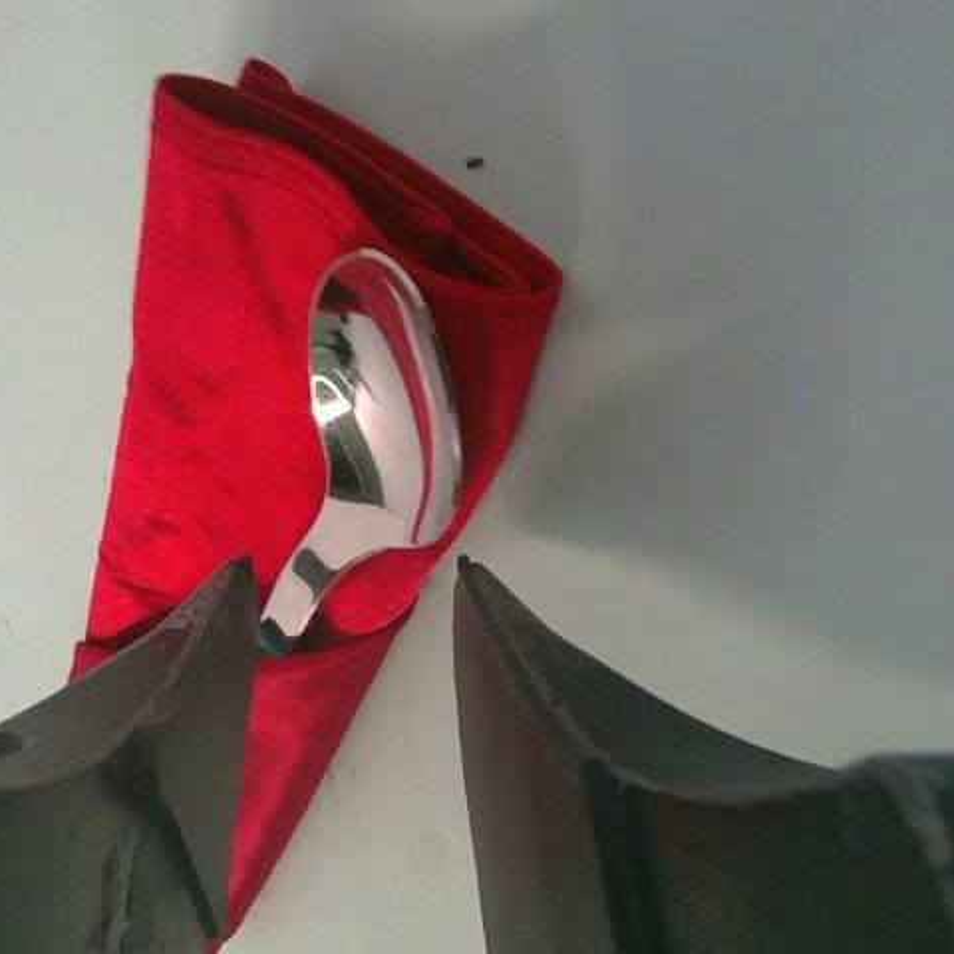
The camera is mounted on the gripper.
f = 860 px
**pointing line of jaws within 0.02 m of the red napkin @ (283, 189)
Return a boolean.**
false

**Moving forward 0.07 m along where it's aimed, does the hand stay short of the red napkin @ (283, 189)? Return a boolean.**
false

**what sideways move puts the gripper in line with the shiny metal spoon @ (382, 402), in m?**
0.005 m to the right

**Ignoring left-right and up-down, how far ahead of the fingers along the gripper's pointing direction is the shiny metal spoon @ (382, 402), in m?**
0.017 m

